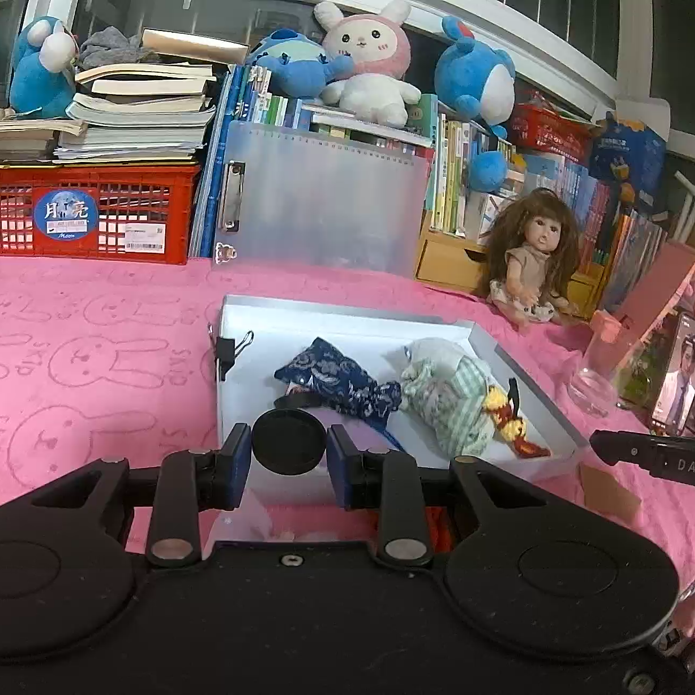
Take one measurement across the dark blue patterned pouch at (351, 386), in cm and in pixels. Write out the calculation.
Actual size ≈ 8.8 cm
Opposite edges: (294, 356), (395, 410)
Size in pixels = √((395 − 294)² + (410 − 356)²) = 115 px
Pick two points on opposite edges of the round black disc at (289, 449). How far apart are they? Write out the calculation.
Actual size ≈ 2.7 cm
Opposite edges: (289, 409), (289, 475)
Size in pixels = 475 − 409 = 66 px
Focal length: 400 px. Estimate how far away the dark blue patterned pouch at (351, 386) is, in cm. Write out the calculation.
Distance = focal length × actual size ÷ size in pixels = 400 × 8.8 ÷ 115 = 30.6 cm
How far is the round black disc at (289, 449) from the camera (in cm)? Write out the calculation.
Distance = focal length × actual size ÷ size in pixels = 400 × 2.7 ÷ 66 = 16.4 cm
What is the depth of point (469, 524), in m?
0.070
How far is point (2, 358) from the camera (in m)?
0.288
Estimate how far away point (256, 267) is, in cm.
57.7
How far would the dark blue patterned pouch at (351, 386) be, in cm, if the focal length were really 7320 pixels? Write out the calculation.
Distance = focal length × actual size ÷ size in pixels = 7320 × 8.8 ÷ 115 = 560.1 cm
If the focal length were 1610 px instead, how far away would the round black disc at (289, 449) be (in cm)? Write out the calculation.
Distance = focal length × actual size ÷ size in pixels = 1610 × 2.7 ÷ 66 = 65.9 cm
